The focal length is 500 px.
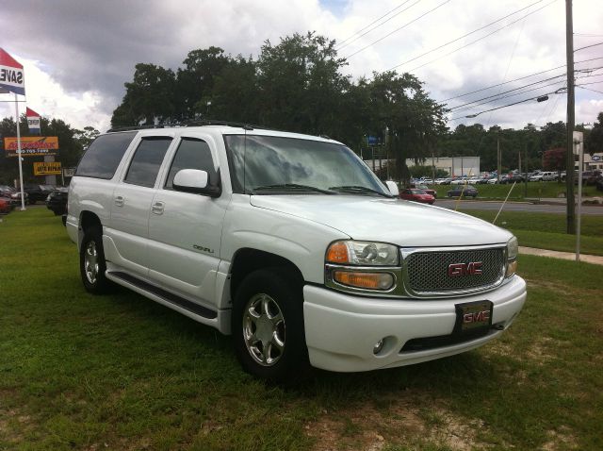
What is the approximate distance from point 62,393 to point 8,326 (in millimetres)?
1884

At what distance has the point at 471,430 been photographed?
303 cm

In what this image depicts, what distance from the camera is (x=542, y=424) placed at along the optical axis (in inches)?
123

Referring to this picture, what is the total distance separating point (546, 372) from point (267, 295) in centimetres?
238

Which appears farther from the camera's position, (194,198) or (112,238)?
(112,238)

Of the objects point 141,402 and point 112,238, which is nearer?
point 141,402

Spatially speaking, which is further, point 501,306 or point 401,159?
point 401,159

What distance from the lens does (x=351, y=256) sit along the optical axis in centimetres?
295

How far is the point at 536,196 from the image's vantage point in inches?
2020

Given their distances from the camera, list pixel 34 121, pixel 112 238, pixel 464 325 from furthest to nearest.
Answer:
pixel 34 121 > pixel 112 238 > pixel 464 325

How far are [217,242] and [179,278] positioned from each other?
65 centimetres

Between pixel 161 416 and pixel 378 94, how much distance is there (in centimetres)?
3714

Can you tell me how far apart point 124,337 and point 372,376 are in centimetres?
227

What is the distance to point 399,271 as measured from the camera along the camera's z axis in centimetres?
300

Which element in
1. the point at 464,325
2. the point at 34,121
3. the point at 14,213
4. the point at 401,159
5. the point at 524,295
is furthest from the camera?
the point at 401,159

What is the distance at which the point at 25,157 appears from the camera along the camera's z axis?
189 feet

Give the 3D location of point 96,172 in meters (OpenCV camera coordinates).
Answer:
(-2.48, -0.64, 6.01)

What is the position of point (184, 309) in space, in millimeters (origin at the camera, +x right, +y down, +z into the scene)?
(-959, 689, 4062)

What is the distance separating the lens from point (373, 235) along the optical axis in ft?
9.86

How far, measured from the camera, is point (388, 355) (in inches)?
118

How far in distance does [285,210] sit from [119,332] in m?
2.31

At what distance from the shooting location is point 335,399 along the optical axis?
10.9 ft

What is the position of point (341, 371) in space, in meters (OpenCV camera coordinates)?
(0.25, 0.89, 3.04)
